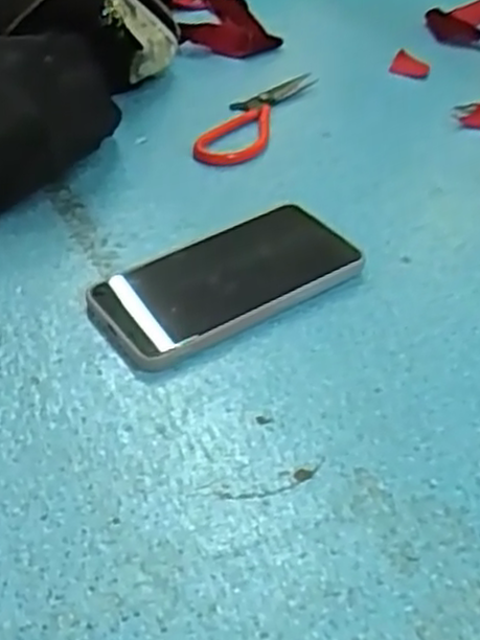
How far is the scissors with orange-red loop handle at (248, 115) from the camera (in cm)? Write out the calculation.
Opposite edges: (307, 72), (215, 166)
Real size across the line of sight ≈ 10.9 cm
Apparent size = √((307 − 215)² + (166 − 72)²) = 132 px
Focal length ≈ 790 px
Distance from the camera = focal length × real size / apparent size = 790 × 10.9 / 132 = 65.2 cm
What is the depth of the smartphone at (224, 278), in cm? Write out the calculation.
Opposite edges: (107, 339), (333, 231)
Real size across the line of sight ≈ 15.6 cm
Apparent size = √((333 − 107)² + (339 − 231)²) = 250 px
Distance from the camera = focal length × real size / apparent size = 790 × 15.6 / 250 = 49.3 cm
